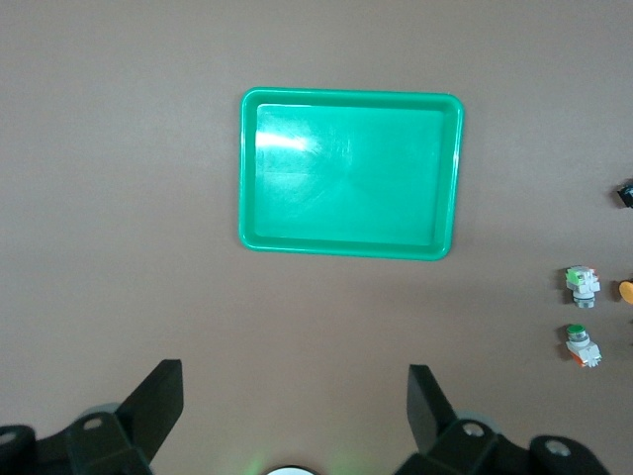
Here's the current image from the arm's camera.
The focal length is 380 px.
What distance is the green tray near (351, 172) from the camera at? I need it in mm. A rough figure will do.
616 mm
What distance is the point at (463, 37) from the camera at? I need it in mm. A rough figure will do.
574 mm
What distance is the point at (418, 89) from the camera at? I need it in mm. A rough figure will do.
590 mm
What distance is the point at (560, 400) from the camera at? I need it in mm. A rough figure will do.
664 mm
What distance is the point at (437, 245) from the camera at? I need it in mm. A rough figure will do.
610 mm
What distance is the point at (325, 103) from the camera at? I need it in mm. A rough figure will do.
594 mm
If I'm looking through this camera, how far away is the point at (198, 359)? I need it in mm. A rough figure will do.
684 mm
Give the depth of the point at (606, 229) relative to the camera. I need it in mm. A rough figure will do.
611 mm
